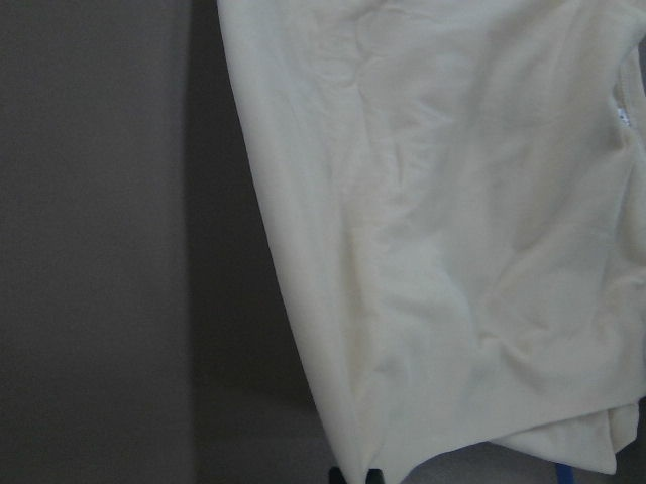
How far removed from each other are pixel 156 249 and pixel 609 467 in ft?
0.86

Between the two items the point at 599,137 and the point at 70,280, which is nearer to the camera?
the point at 70,280

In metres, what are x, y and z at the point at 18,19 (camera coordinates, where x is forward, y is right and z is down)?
(0.209, -0.137, -0.101)

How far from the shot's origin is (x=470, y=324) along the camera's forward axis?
0.24m

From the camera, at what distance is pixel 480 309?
24.7 cm

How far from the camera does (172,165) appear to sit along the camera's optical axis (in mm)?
218

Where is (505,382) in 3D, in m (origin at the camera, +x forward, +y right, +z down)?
(0.240, 0.093, 0.071)

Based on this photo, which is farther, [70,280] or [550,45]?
[550,45]

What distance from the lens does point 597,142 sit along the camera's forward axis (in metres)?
0.28

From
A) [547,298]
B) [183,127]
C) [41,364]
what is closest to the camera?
[41,364]

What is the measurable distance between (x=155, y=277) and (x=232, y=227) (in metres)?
0.04

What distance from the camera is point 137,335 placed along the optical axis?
7.98 inches

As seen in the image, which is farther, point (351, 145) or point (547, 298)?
point (547, 298)

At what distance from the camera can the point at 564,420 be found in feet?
0.81

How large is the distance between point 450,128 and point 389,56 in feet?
0.17

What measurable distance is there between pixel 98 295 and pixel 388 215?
0.14 metres

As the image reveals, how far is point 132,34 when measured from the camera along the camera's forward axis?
22.2cm

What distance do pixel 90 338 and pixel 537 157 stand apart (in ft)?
0.83

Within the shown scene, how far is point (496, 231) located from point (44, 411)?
0.23 metres

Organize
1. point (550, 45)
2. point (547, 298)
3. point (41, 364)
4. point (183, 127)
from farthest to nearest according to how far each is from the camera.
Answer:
1. point (550, 45)
2. point (547, 298)
3. point (183, 127)
4. point (41, 364)

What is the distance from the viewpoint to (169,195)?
215mm

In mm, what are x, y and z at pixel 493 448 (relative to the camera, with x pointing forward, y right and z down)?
(247, 89, 107)

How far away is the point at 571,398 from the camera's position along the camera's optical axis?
249 millimetres
